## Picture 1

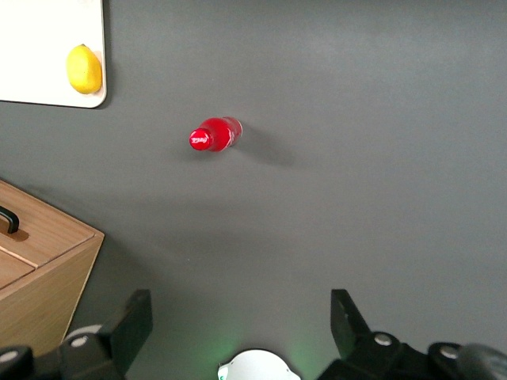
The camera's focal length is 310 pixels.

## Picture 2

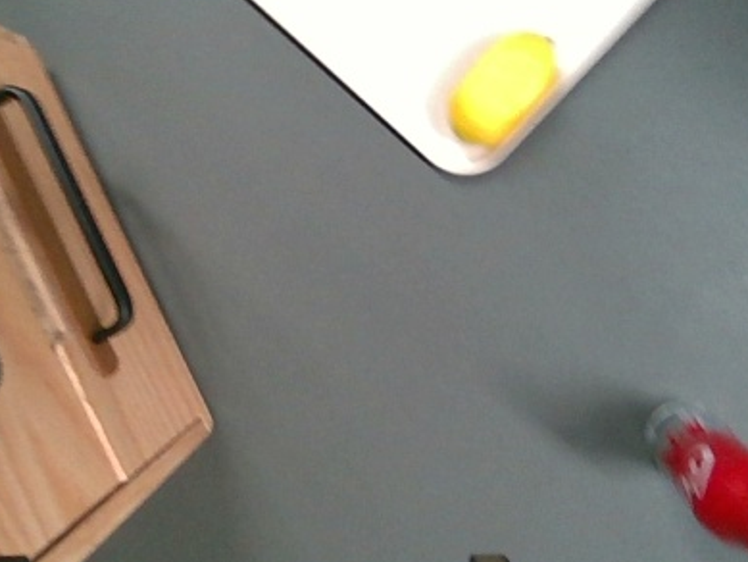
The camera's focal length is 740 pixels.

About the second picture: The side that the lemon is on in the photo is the right.
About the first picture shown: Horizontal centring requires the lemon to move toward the right.
